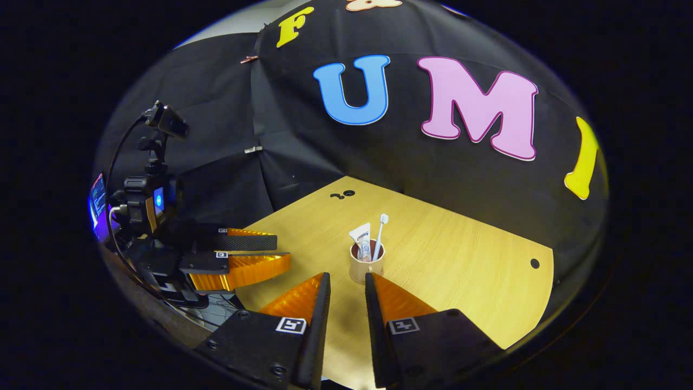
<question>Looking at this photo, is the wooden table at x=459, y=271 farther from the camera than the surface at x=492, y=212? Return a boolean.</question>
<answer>false</answer>
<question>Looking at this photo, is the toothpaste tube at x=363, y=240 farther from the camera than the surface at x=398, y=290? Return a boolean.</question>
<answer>true</answer>
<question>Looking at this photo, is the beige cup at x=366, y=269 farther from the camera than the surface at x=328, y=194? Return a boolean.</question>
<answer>false</answer>
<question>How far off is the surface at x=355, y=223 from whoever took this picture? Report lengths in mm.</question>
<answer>The surface at x=355, y=223 sits about 608 mm away.</answer>
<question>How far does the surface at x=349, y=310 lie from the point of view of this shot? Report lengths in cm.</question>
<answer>Its depth is about 32.2 cm.</answer>
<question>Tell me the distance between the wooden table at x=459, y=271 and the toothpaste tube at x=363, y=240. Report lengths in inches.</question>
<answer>Around 12.3 in, point to point.</answer>
